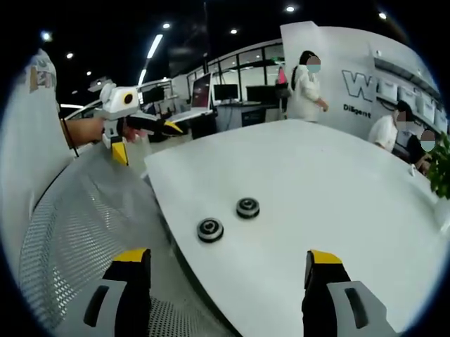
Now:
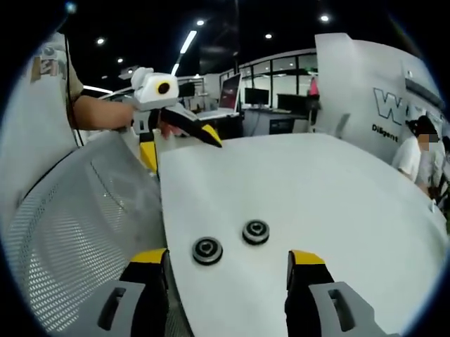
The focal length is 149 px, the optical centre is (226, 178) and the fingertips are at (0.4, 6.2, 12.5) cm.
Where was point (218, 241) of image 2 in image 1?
[218, 220]
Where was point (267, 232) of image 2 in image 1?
[257, 207]
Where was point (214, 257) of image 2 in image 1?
[217, 233]
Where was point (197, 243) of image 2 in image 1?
[200, 225]
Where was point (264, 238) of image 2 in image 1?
[256, 211]
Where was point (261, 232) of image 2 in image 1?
[252, 206]
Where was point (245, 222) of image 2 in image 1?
[237, 201]
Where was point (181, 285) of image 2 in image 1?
[193, 264]
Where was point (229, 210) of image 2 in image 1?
[220, 194]
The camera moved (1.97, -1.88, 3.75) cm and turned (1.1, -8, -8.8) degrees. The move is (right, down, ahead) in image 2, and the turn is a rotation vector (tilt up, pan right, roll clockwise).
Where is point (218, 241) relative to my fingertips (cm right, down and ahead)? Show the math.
Same point in image 1: (218, 220)
Lens distortion: too large to triangulate
Depth ≈ 20.0 cm
Right of the camera ≈ -1.2 cm
Down from the camera ≈ 9.2 cm
From the fingertips = (right, down, depth) − fingertips = (-1.2, 9.2, 20.0) − (0.4, 6.2, 12.5) = (-1.6, 3.0, 7.5) cm
Would the fingertips close on that exact spot? no
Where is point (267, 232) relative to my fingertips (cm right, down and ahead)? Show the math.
Same point in image 1: (257, 207)
Lens distortion: too large to triangulate
Depth ≈ 21.2 cm
Right of the camera ≈ 6.3 cm
Down from the camera ≈ 8.4 cm
From the fingertips = (right, down, depth) − fingertips = (6.3, 8.4, 21.2) − (0.4, 6.2, 12.5) = (5.9, 2.2, 8.7) cm
Would the fingertips close on that exact spot? no
